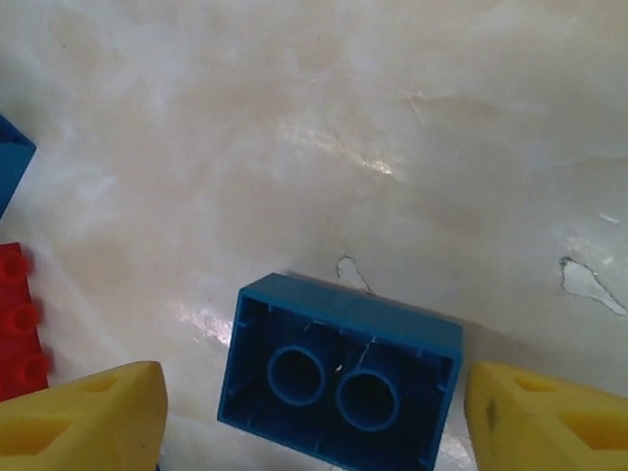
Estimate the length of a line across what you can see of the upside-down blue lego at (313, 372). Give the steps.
True span ≈ 4.8 cm
Edges: (228, 350), (448, 409)
Span in pixels = √((448 − 228)² + (409 − 350)²) = 228 px
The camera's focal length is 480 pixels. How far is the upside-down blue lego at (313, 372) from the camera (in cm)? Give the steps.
Depth = focal length × true span ÷ span in pixels = 480 × 4.8 ÷ 228 = 10.1 cm
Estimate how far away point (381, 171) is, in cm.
11.5
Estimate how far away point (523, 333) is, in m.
0.108
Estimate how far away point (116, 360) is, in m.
0.143
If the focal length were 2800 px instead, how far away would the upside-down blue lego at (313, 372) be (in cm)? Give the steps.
Depth = focal length × true span ÷ span in pixels = 2800 × 4.8 ÷ 228 = 58.9 cm
